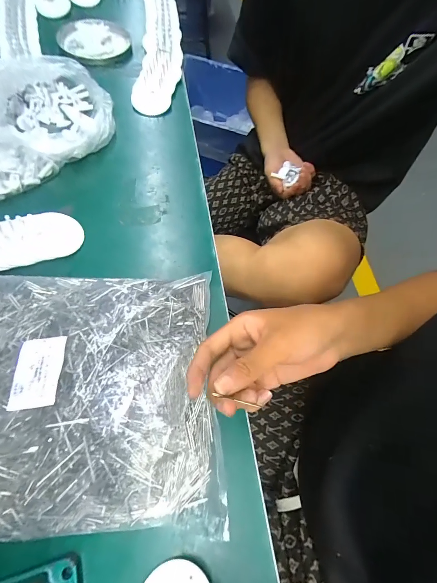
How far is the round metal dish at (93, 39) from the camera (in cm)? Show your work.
Edges: (56, 41), (131, 41)
True size ≈ 13.7 cm
Size in the image = 131 - 56 = 75 px
Focal length ≈ 290 px
Depth = focal length * true size / size in the image = 290 * 13.7 / 75 = 53.0 cm
